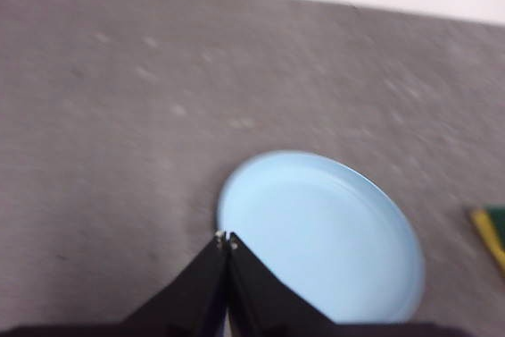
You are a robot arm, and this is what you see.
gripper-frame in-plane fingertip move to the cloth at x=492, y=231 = right: 11.5 in, then down: 6.1 in
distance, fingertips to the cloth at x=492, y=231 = 17.0 in
